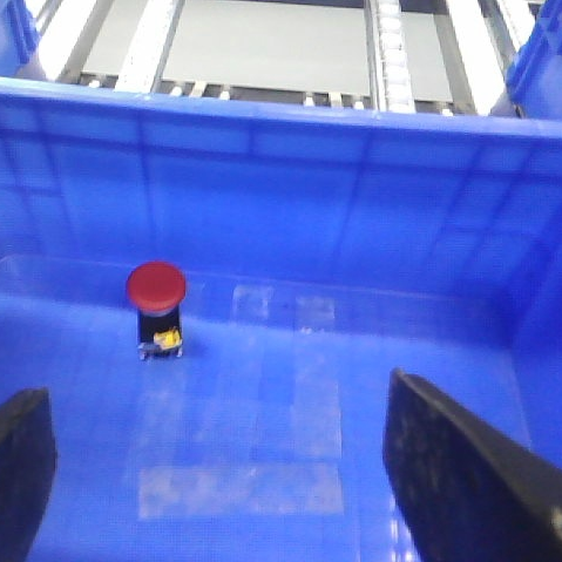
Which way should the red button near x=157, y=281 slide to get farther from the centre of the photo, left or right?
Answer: left
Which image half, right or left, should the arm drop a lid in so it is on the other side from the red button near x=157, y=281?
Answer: right
